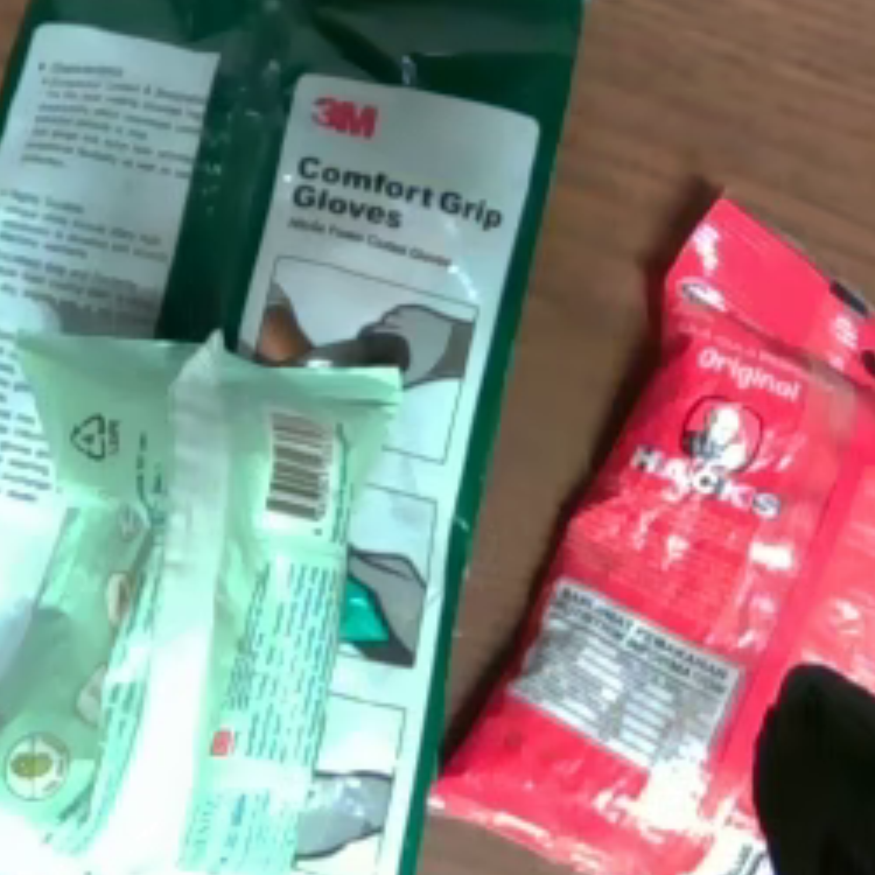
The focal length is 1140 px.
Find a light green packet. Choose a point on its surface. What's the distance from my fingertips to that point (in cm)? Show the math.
Where the fingertips would meet: at (274, 730), depth ≈ 9.5 cm
Light green packet: at (124, 785), depth ≈ 21.6 cm
Forward = object depth − fingertip depth = 21.6 − 9.5 = 12.1 cm
Right of the fingertips ≈ -3.0 cm
Down from the fingertips ≈ 5.3 cm
Distance = √(forward² + right² + down²) = √(12.1² + (-3.0)² + 5.3²) = 13.5 cm
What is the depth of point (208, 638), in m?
0.221
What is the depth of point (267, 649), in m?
0.230
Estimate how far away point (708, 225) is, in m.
0.288
